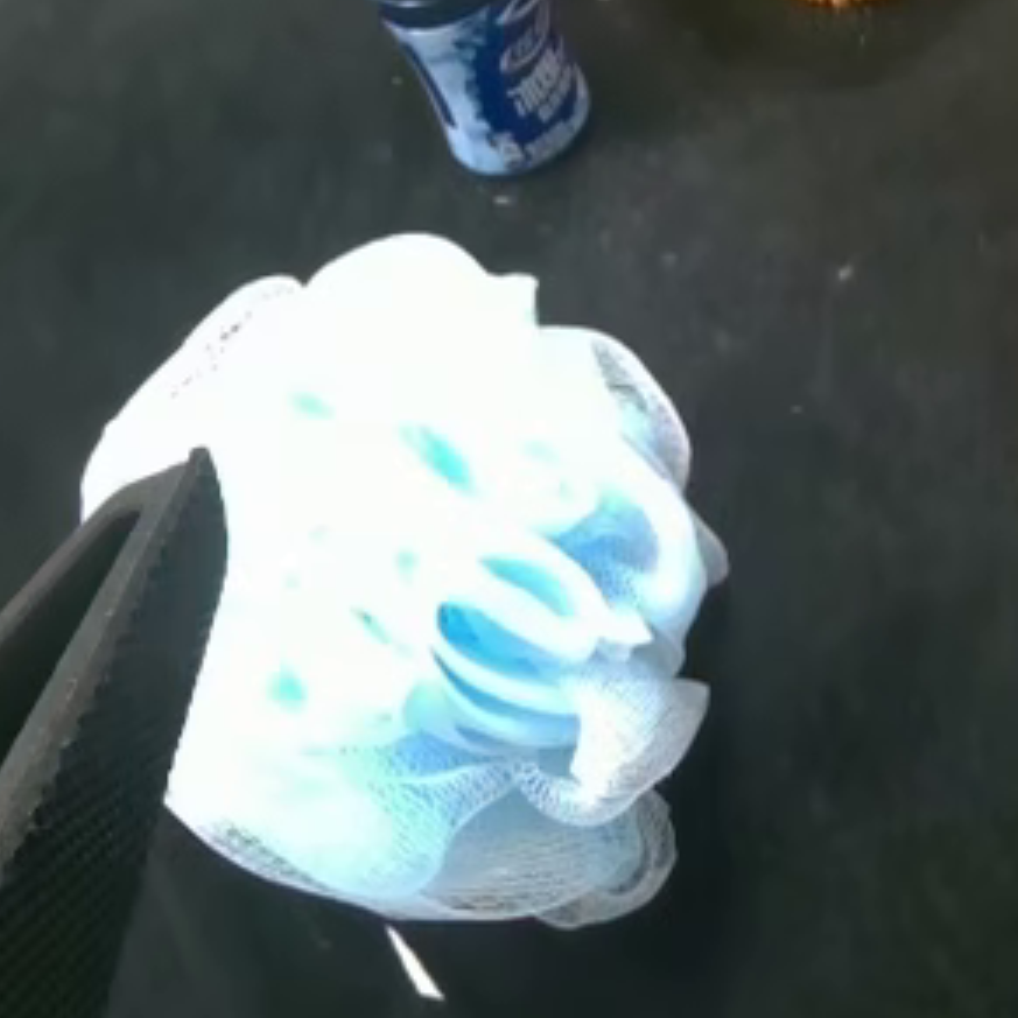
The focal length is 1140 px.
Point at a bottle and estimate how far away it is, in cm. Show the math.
Pixel: (477, 54)
Edges: (408, 58), (549, 4)
Size in pixels = √((549 - 408)² + (58 - 4)²) = 151 px
Real size ≈ 4.4 cm
Distance from the camera = focal length × real size / size in pixels = 1140 × 4.4 / 151 = 33.2 cm
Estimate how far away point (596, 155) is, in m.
0.362
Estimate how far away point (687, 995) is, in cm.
24.5
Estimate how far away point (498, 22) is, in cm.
32.4
